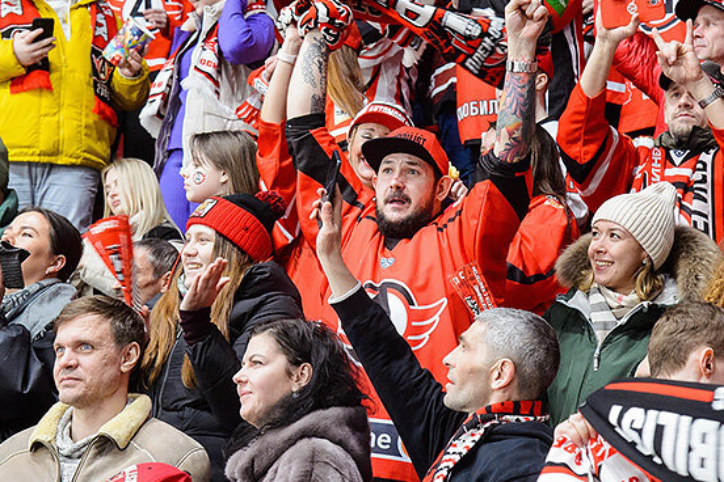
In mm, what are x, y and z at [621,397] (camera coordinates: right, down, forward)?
(496, 300, 5063)

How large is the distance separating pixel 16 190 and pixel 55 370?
6.05 m

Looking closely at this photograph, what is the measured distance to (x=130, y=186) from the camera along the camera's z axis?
13.7 m

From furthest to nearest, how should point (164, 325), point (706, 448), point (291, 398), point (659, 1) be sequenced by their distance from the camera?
1. point (659, 1)
2. point (164, 325)
3. point (291, 398)
4. point (706, 448)

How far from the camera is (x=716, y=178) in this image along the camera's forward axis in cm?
1033

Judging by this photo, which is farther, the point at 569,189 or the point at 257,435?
the point at 569,189

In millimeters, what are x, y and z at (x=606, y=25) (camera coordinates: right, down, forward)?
(915, -807, 9868)

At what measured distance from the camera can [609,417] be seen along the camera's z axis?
16.6 feet

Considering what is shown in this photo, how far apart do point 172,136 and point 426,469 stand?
6.65 m

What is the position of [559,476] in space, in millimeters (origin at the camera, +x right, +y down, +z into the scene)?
(399, 476, 5347)

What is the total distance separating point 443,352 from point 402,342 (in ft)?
2.92

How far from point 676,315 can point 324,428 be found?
148cm

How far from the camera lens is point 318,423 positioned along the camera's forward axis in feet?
25.9

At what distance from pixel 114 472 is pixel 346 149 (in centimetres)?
355

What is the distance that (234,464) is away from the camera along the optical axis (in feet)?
26.1

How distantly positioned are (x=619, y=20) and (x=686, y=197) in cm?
90

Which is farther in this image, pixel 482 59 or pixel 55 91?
pixel 55 91

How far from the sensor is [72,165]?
14.7 m

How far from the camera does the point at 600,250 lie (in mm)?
8863

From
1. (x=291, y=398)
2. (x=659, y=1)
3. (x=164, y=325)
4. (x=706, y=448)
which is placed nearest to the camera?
(x=706, y=448)

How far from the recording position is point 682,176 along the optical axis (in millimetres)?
10661

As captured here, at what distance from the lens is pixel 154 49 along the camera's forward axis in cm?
1659

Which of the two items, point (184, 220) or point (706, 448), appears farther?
point (184, 220)
